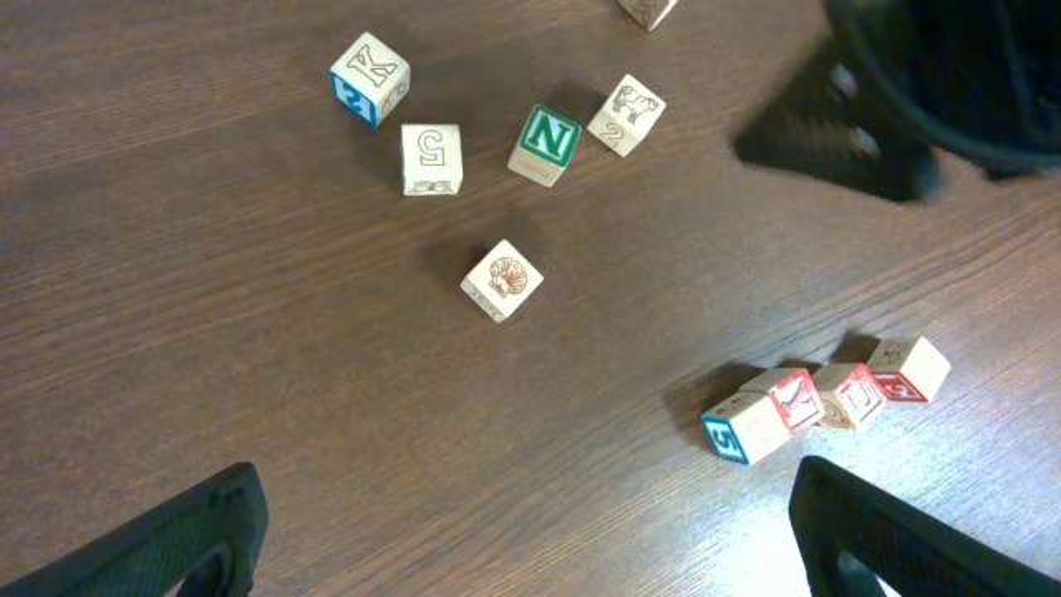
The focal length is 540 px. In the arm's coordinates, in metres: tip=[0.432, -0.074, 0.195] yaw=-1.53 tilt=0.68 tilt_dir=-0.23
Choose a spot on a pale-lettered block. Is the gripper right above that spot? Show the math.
Pale-lettered block: pixel (503, 281)
Going straight down, the gripper lands at: (447, 431)
Offset right in the picture: about 0.023 m
Offset up in the picture: about 0.078 m
Picture right, in the arm's axes = (cos(yaw), sin(yaw)) = (cos(-1.53), sin(-1.53)) = (0.041, -0.999)
Picture up, in the arm's axes = (-sin(yaw), cos(yaw)) = (0.999, 0.041)
Move = offset right * picture right + offset up * picture up = 0.023 * (0.041, -0.999) + 0.078 * (0.999, 0.041) = (0.079, -0.020) m
New position = tip + move = (0.432, -0.074) + (0.079, -0.020) = (0.511, -0.094) m
Distance to move = sqrt(0.079^2 + (-0.020)^2) = 0.081 m
Lined up (within 0.02 m)? 0.081 >= 0.02, so no
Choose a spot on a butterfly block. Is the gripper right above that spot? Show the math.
Butterfly block: pixel (370, 68)
Going straight down, the gripper lands at: (447, 431)
Offset right in the picture: about -0.051 m
Offset up in the picture: about 0.187 m
Picture right, in the arm's axes = (cos(yaw), sin(yaw)) = (cos(-1.53), sin(-1.53)) = (0.041, -0.999)
Picture up, in the arm's axes = (-sin(yaw), cos(yaw)) = (0.999, 0.041)
Move = offset right * picture right + offset up * picture up = -0.051 * (0.041, -0.999) + 0.187 * (0.999, 0.041) = (0.185, 0.059) m
New position = tip + move = (0.432, -0.074) + (0.185, 0.059) = (0.617, -0.015) m
Distance to move = sqrt(0.185^2 + 0.059^2) = 0.194 m
Lined up (within 0.02 m)? 0.194 >= 0.02, so no
